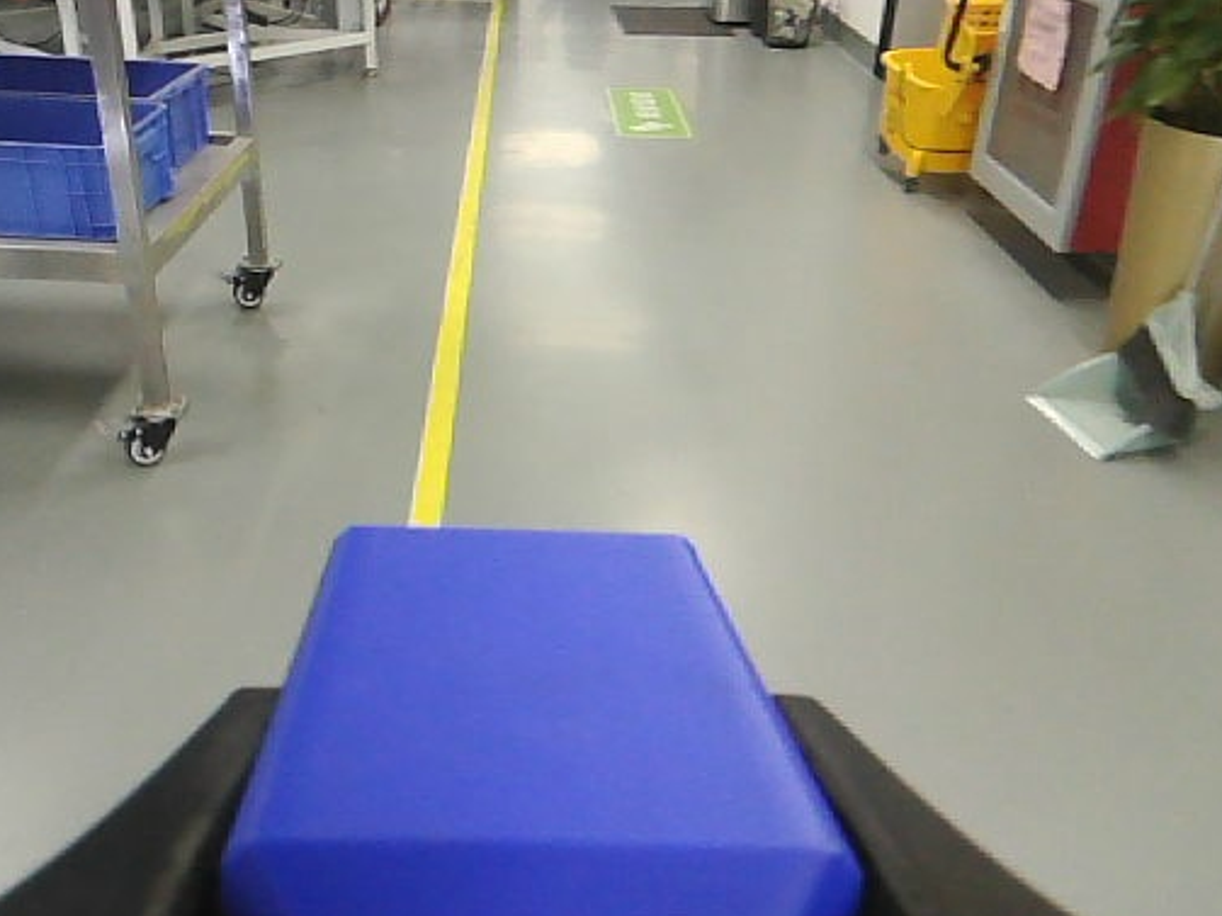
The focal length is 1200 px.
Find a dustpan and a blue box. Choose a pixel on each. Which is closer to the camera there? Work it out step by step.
Dustpan: at (1079, 399), depth ≈ 242.7 cm
Blue box: at (540, 861), depth ≈ 8.8 cm
Depths: 8.8 < 242.7
Closer: blue box
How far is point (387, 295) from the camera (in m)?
2.814
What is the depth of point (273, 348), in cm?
254.0
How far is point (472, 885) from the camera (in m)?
0.087
